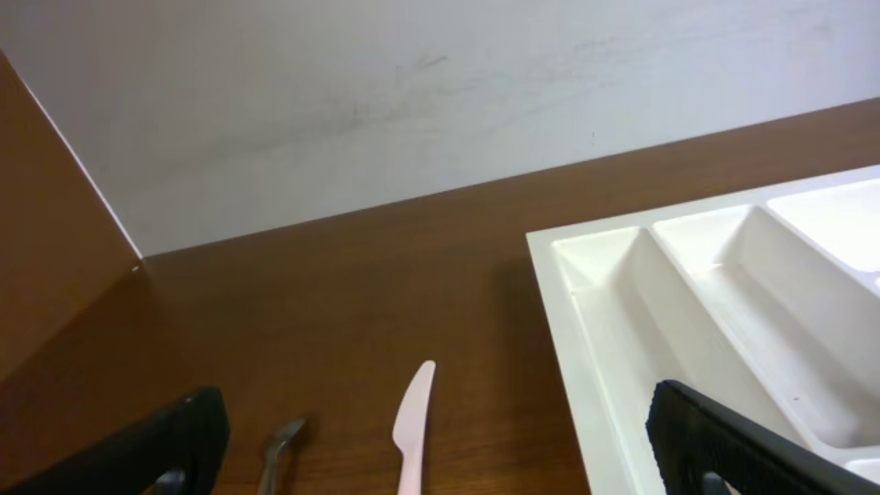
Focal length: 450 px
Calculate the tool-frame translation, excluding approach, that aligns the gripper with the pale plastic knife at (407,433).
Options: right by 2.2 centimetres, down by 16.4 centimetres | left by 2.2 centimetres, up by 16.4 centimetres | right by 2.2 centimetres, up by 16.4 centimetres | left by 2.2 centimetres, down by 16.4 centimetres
left by 2.2 centimetres, down by 16.4 centimetres

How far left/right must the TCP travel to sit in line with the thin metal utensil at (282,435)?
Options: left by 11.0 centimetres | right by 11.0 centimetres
left by 11.0 centimetres

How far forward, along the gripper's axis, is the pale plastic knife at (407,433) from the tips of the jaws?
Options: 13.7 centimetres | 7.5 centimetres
13.7 centimetres

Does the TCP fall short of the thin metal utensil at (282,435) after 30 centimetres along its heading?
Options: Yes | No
No

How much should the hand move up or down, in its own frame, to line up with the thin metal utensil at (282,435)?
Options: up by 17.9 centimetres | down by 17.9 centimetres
down by 17.9 centimetres

